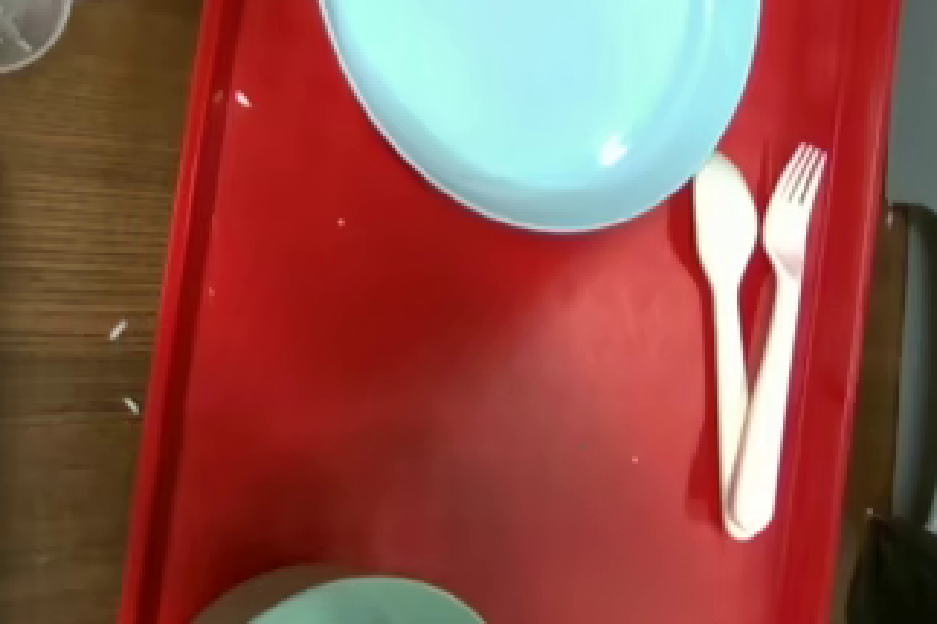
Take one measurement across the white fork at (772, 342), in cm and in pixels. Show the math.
Physical size ≈ 15.9 cm
Edges: (745, 532), (801, 147)
Apparent size = √((801 − 745)² + (532 − 147)²) = 389 px
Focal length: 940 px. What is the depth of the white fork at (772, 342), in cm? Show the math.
Depth = focal length × physical size ÷ apparent size = 940 × 15.9 ÷ 389 = 38.4 cm
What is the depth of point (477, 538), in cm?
33.0
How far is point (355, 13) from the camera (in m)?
0.302
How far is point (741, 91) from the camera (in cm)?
35.7
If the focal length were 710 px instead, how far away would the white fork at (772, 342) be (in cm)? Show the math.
Depth = focal length × physical size ÷ apparent size = 710 × 15.9 ÷ 389 = 29.0 cm
